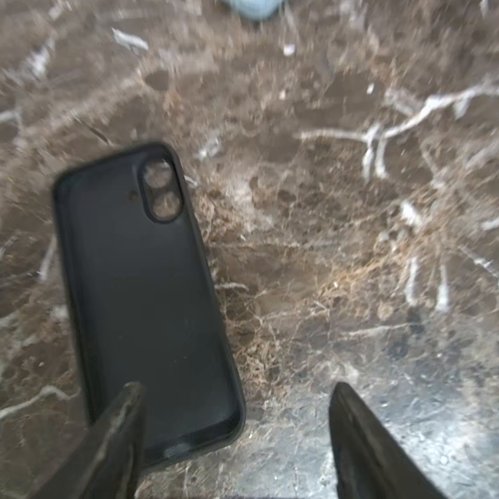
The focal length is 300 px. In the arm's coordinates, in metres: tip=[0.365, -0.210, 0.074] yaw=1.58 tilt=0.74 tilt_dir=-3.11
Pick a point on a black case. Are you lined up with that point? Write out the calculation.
Black case: pixel (136, 296)
Where the gripper would land if lowered vertically: (236, 373)
Error right in the image ≈ -0.053 m
Error up in the image ≈ 0.035 m
Image right, in the arm's axes = (cos(yaw), sin(yaw)) = (cos(1.58), sin(1.58)) = (-0.009, 1.000)
Image up, in the arm's axes = (-sin(yaw), cos(yaw)) = (-1.000, -0.009)
Move = error right × image right + error up × image up = -0.053 × (-0.009, 1.000) + 0.035 × (-1.000, -0.009) = (-0.035, -0.053) m
Goal = tip + move = (0.365, -0.210) + (-0.035, -0.053) = (0.330, -0.263) m
Distance to move = √((-0.035)² + (-0.053)²) = 0.064 m
Lined up (within 0.02 m)? 0.064 ≥ 0.02, so no
